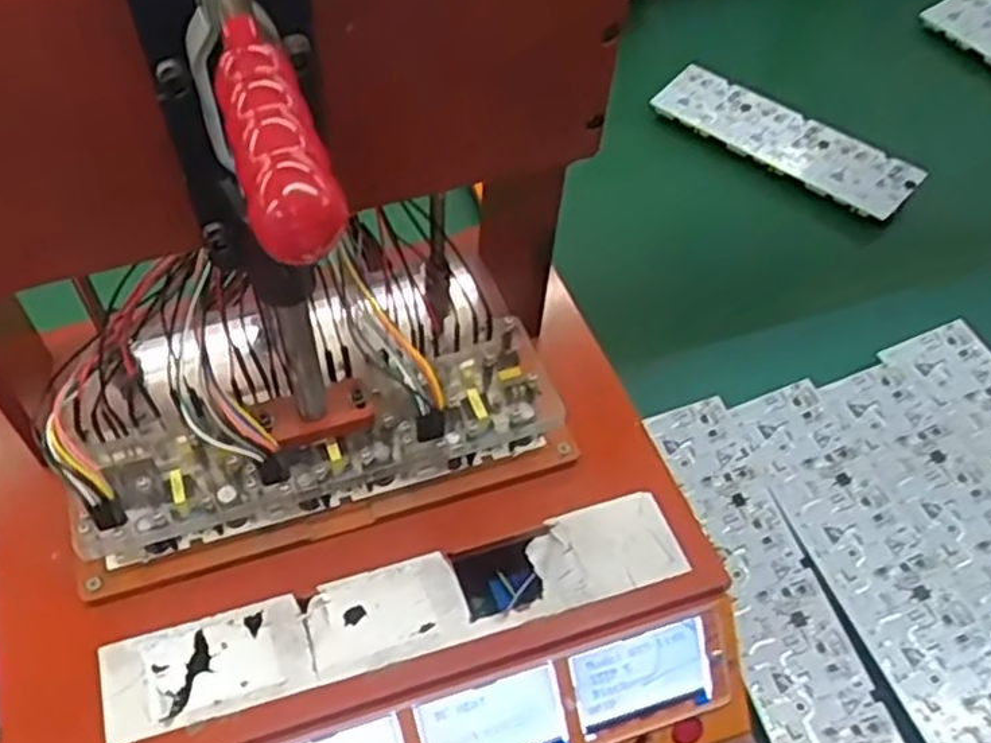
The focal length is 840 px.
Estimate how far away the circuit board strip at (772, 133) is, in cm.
74.5
